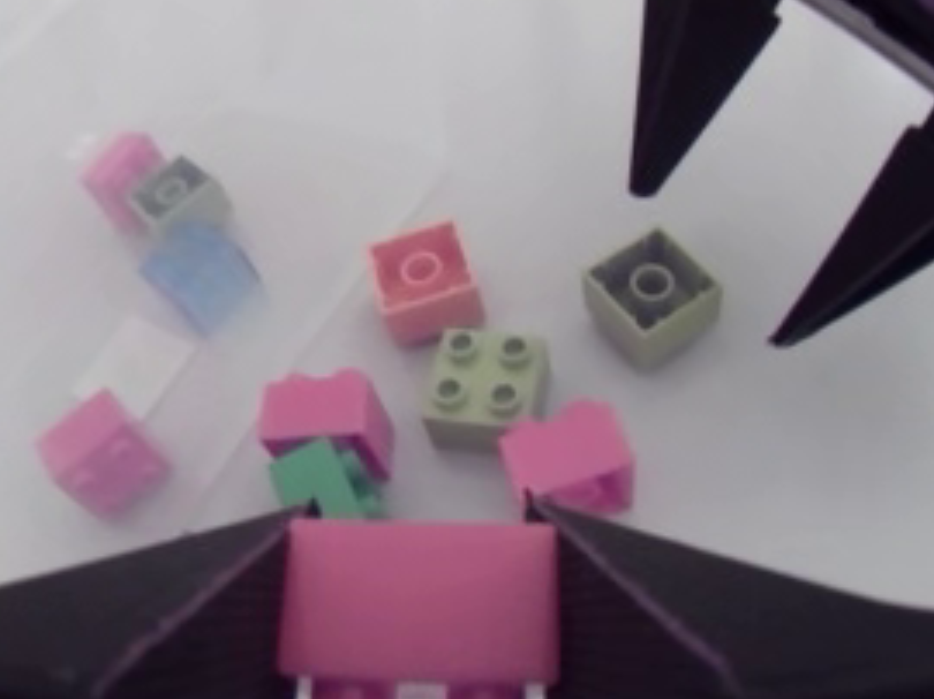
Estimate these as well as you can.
### Which way should the blue brick at (191, 285) slide to get closer to the centre of the photo, right or left?
Right

### Within the frame, could more equal-width items be lined up side by side to the right of the blue brick at (191, 285) than to its left?
Yes

